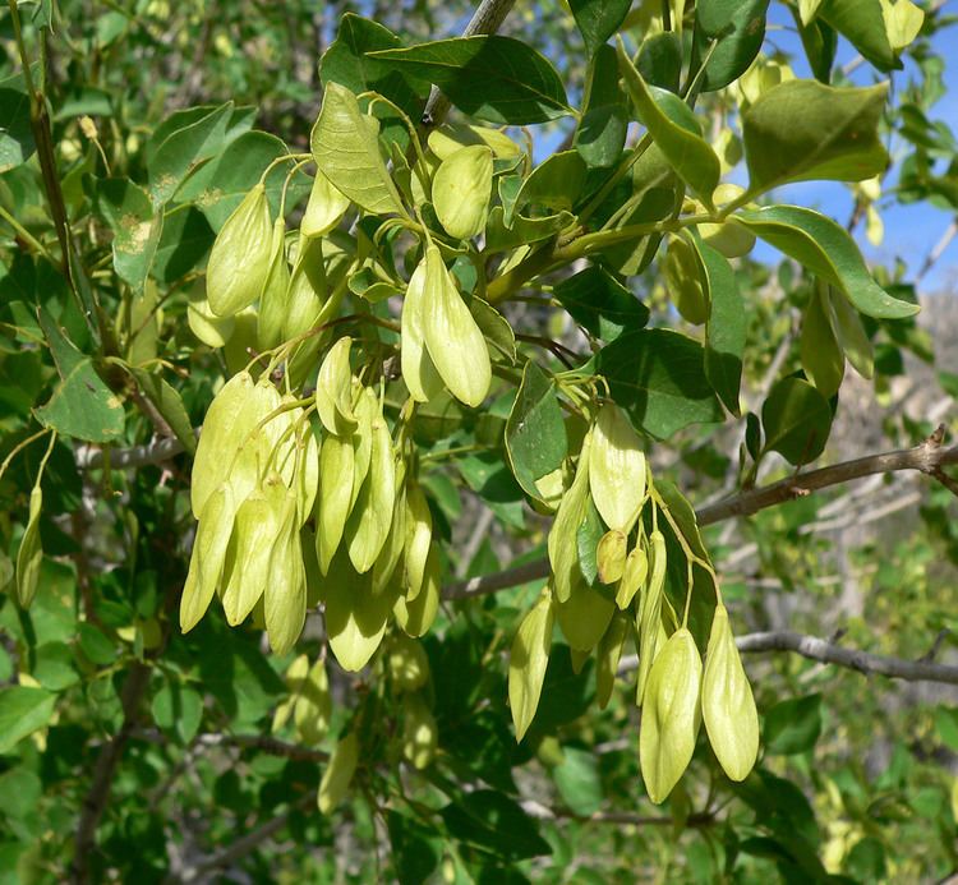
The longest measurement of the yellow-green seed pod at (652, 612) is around 0.02m.
